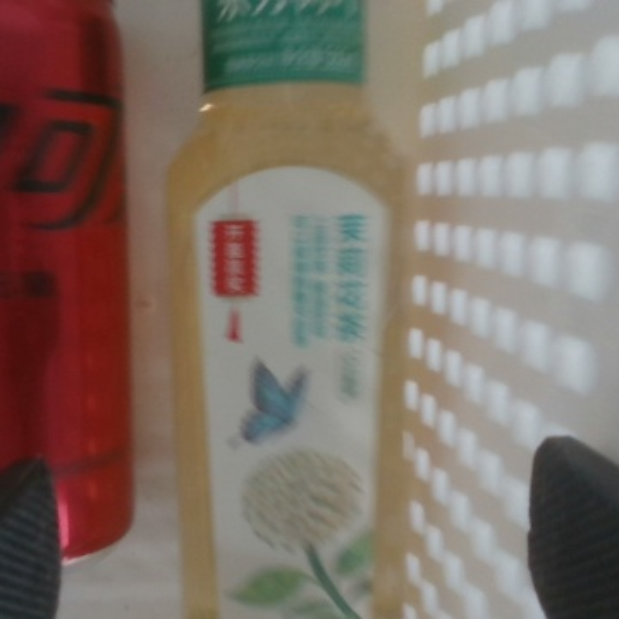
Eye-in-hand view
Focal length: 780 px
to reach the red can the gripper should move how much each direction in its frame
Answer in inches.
2.5 in to the left, then 0.8 in up, then 2.7 in forward

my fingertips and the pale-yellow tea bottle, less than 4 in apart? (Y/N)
Y

